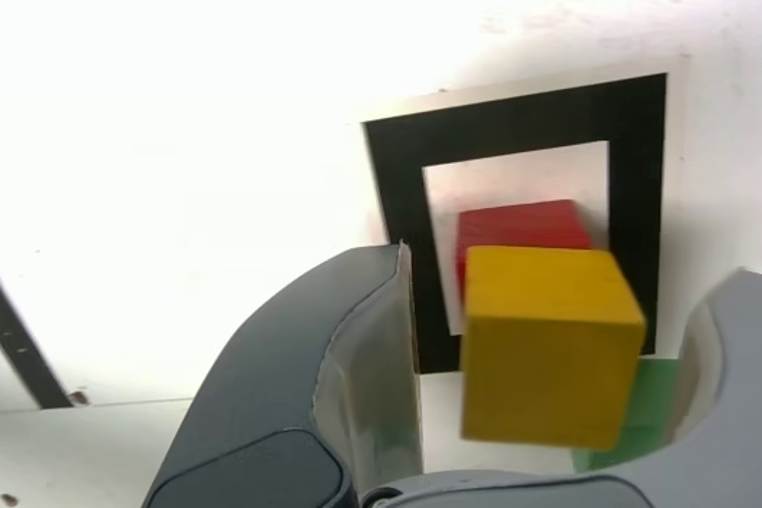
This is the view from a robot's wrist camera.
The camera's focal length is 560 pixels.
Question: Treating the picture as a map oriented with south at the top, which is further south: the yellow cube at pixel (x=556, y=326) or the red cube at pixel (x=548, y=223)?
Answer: The red cube

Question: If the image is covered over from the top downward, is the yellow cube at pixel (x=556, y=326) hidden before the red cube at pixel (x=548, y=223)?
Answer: No

